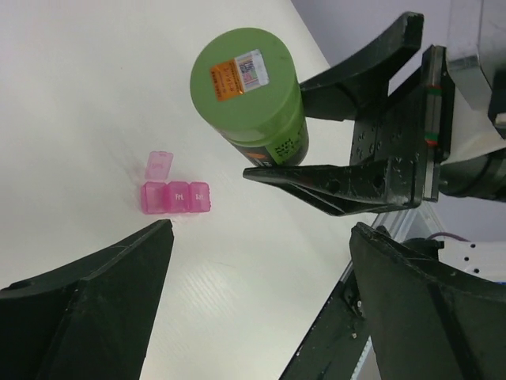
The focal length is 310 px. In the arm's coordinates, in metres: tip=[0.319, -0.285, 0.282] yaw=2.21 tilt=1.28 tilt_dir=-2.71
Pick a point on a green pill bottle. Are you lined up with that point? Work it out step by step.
Green pill bottle: pixel (245, 91)
Going straight down, the gripper lands at: (133, 270)
Error right in the picture ~ -0.025 m (as if seen from straight overhead; perspective puts the point's pixel right of the landing spot)
Error up in the picture ~ 0.053 m
Picture right, in the arm's axes = (cos(yaw), sin(yaw)) = (cos(2.21), sin(2.21)) = (-0.597, 0.803)
Picture up, in the arm's axes = (-sin(yaw), cos(yaw)) = (-0.803, -0.597)
Move = error right * picture right + error up * picture up = -0.025 * (-0.597, 0.803) + 0.053 * (-0.803, -0.597) = (-0.028, -0.052) m
Target = tip + move = (0.319, -0.285) + (-0.028, -0.052) = (0.291, -0.337) m
Distance to move = sqrt((-0.028)**2 + (-0.052)**2) = 0.059 m
Lined up (within 0.02 m)? 0.059 >= 0.02, so no
